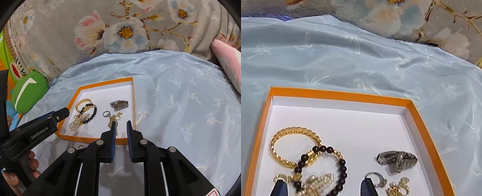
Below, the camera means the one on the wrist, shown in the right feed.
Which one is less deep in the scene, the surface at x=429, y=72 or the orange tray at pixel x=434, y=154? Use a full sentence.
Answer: Looking at the surface at x=429, y=72 and the orange tray at pixel x=434, y=154, the camera sits closer to the orange tray at pixel x=434, y=154.
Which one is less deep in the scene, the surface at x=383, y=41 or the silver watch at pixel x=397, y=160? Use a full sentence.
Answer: Looking at the surface at x=383, y=41 and the silver watch at pixel x=397, y=160, the camera sits closer to the silver watch at pixel x=397, y=160.
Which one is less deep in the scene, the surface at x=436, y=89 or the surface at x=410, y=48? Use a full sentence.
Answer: Looking at the surface at x=436, y=89 and the surface at x=410, y=48, the camera sits closer to the surface at x=436, y=89.
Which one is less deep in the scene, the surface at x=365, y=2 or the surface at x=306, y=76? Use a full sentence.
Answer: Looking at the surface at x=365, y=2 and the surface at x=306, y=76, the camera sits closer to the surface at x=306, y=76.
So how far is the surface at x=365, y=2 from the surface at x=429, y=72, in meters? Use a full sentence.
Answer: The vector from the surface at x=365, y=2 to the surface at x=429, y=72 has a length of 0.192 m.
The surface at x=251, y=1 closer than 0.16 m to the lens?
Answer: No.
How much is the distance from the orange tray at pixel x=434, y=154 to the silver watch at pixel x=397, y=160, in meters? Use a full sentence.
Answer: A string stretched from the orange tray at pixel x=434, y=154 to the silver watch at pixel x=397, y=160 would measure 0.052 m.
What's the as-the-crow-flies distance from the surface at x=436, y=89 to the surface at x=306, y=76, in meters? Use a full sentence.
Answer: The estimated distance from the surface at x=306, y=76 to the surface at x=436, y=89 is 0.243 m.
